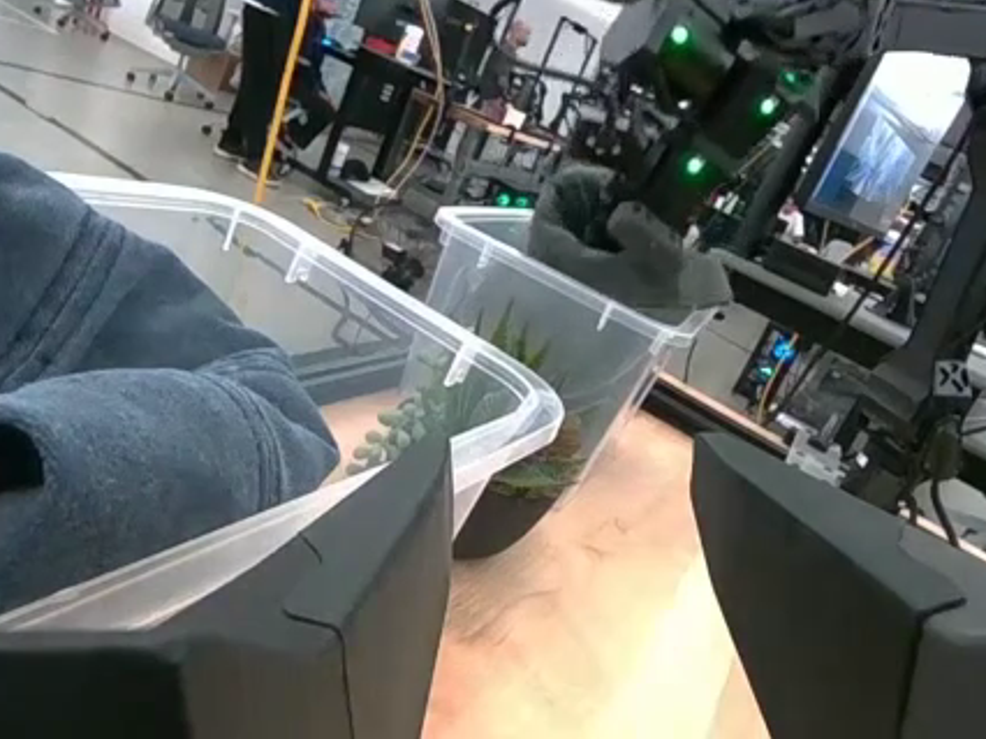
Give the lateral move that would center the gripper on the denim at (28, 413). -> left: 7.8 centimeters
